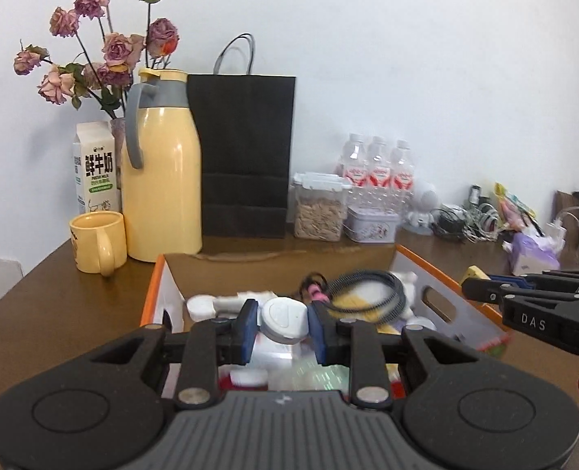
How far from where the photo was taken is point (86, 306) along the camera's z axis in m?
0.325

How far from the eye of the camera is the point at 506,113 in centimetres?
71.7

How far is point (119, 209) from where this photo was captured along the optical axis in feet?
1.766

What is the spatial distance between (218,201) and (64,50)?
0.600 meters

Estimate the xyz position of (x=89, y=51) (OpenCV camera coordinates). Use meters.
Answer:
(-0.492, -0.453, 0.526)

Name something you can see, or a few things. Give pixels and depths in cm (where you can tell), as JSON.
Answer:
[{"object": "coiled grey cable", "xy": [372, 290]}, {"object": "white bottle", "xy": [285, 321], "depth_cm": 13.5}, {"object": "orange-rimmed cardboard box", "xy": [155, 286], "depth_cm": 26.8}, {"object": "yellow thermos", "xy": [163, 172], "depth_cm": 42.8}]

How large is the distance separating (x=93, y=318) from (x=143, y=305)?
69 millimetres

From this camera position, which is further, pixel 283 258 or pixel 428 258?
pixel 428 258

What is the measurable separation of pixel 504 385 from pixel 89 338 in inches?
14.26

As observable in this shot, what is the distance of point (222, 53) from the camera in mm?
582

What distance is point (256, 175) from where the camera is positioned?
587mm

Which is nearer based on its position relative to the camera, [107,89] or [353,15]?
[107,89]

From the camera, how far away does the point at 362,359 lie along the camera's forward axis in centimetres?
7.8

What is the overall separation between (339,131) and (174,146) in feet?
1.336

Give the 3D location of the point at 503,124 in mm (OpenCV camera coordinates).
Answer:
(666, -341, 728)

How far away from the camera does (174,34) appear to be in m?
0.414

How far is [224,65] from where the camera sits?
596mm

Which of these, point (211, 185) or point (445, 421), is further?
point (211, 185)
